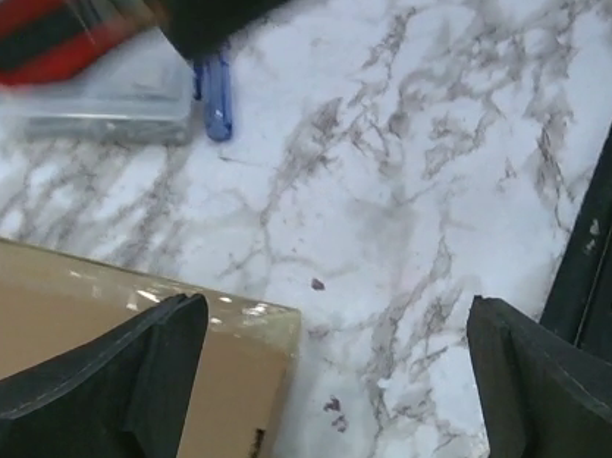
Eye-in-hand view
- the surface at column 113, row 295/the surface at column 150, row 187 farther from lens: The surface at column 150, row 187
- the surface at column 201, row 311/the surface at column 454, row 238 farther from lens: The surface at column 454, row 238
- the surface at column 448, row 317/the surface at column 56, row 300 farther from lens: The surface at column 448, row 317
- the surface at column 56, row 300 / the surface at column 201, row 311 distance: 0.171 m
- d(the surface at column 448, row 317, the surface at column 113, row 295): 0.204 m
- the surface at column 394, row 285 depth: 0.380 m
- Distance (the surface at column 150, row 187, the surface at column 394, row 285): 0.183 m
